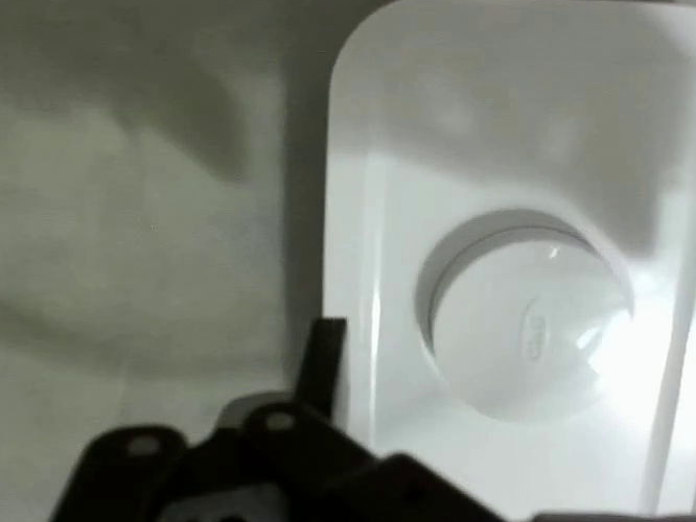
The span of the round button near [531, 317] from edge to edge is 5.7cm.
